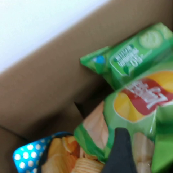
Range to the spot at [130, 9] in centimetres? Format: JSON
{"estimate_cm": 27.1}
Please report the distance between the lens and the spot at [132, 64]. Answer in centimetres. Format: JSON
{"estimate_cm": 25.6}
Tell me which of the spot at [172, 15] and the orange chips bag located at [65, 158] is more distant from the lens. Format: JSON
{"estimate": "spot at [172, 15]"}
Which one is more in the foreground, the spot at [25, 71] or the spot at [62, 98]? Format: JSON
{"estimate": "spot at [25, 71]"}
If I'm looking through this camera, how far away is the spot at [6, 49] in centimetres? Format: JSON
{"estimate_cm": 24.1}
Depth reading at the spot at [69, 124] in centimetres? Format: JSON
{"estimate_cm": 34.8}
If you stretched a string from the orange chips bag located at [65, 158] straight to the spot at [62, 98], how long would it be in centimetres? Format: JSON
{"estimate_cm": 9.9}
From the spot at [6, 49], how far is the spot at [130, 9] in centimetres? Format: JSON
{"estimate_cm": 15.3}
